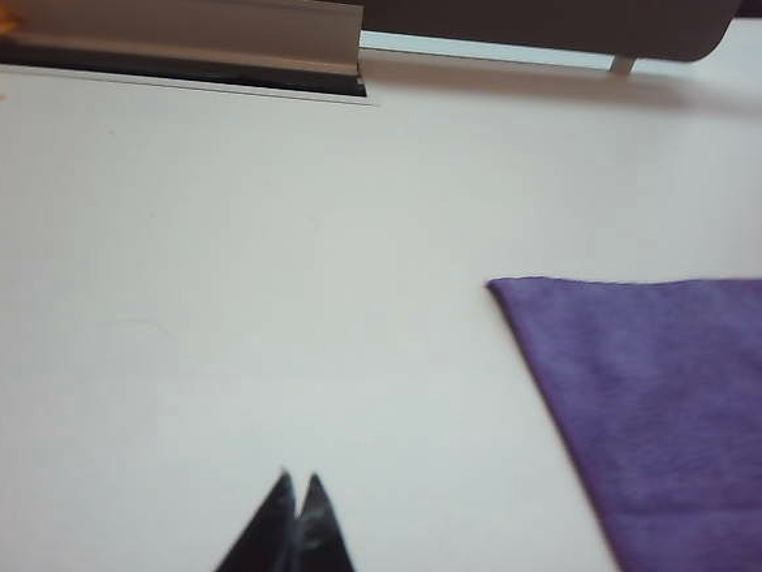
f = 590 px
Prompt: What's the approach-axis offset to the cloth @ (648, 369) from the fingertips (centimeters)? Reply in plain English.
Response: The fingertips would draw level with the cloth @ (648, 369) after a forward move of 17.1 centimeters.

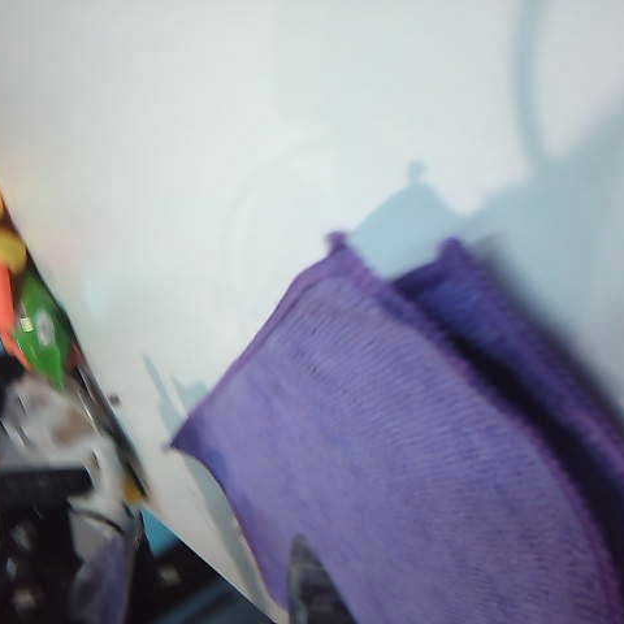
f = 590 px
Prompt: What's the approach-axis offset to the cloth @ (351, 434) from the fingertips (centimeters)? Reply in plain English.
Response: The fingertips would draw level with the cloth @ (351, 434) after a forward move of 9.2 centimeters.

